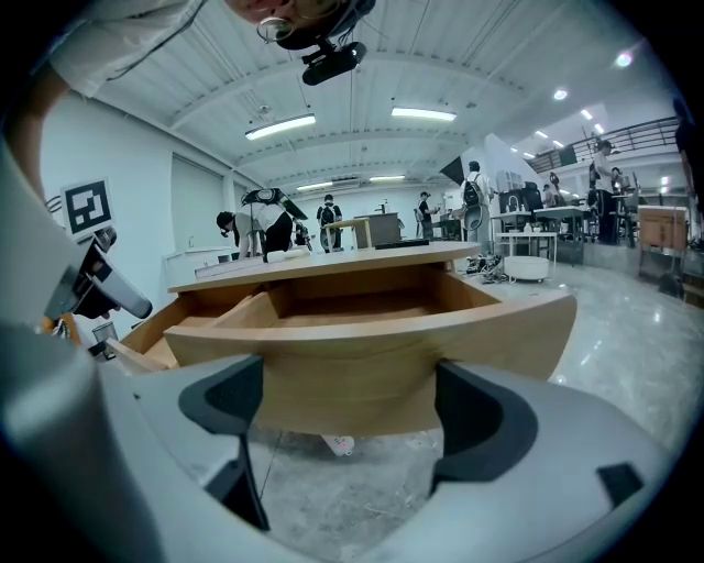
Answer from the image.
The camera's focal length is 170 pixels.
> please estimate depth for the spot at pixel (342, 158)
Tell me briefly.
The spot at pixel (342, 158) sits about 405 centimeters away.
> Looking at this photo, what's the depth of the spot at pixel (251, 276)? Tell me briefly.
Approximately 28 centimeters.
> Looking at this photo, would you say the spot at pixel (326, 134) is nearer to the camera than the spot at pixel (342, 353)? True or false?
False.
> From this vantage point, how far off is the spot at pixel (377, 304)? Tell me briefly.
The camera is 33 centimeters from the spot at pixel (377, 304).
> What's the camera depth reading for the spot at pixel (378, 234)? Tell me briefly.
Around 167 centimeters.
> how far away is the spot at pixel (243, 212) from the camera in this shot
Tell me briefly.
Around 145 centimeters.
